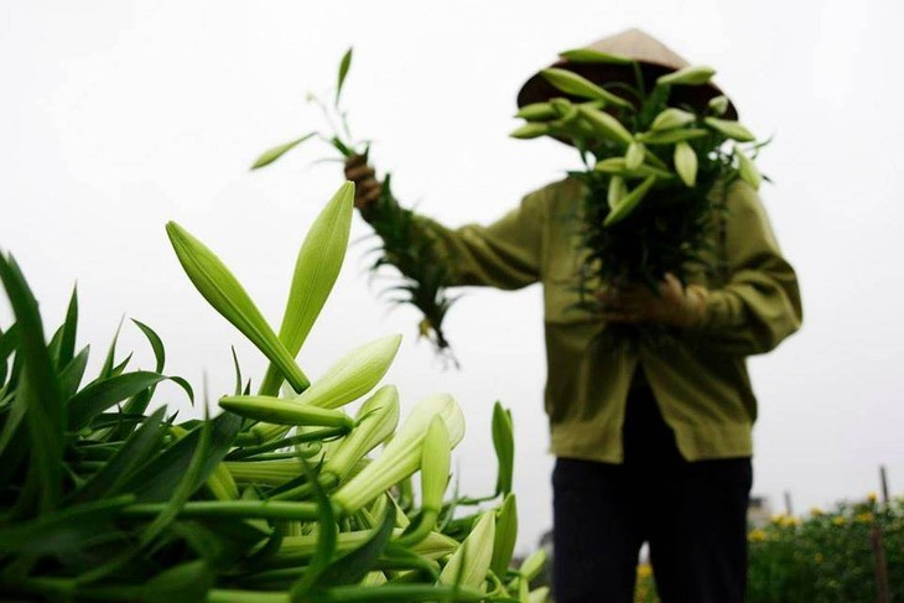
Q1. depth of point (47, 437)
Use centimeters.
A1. The depth is 120.6 centimeters.

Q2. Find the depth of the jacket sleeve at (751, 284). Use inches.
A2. It's roughly 113.7 inches from the lens.

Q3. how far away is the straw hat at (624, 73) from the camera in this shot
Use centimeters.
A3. It's roughly 290.9 centimeters from the lens.

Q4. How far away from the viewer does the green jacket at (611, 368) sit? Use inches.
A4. 116.0 inches, roughly.

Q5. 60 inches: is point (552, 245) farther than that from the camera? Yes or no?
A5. Yes.

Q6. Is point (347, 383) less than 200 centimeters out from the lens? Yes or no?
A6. Yes.

